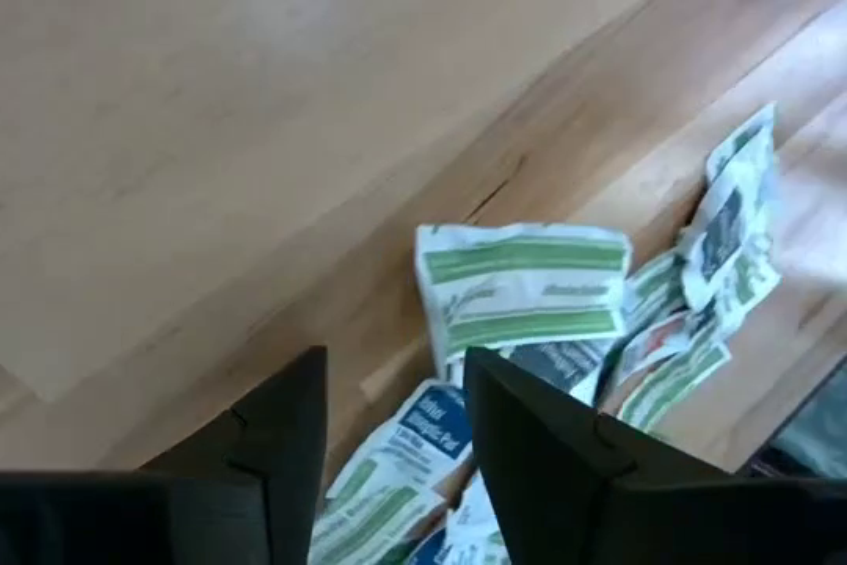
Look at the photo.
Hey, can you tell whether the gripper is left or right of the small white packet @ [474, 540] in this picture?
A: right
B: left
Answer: B
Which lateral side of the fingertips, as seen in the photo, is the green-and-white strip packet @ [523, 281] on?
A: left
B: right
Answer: B
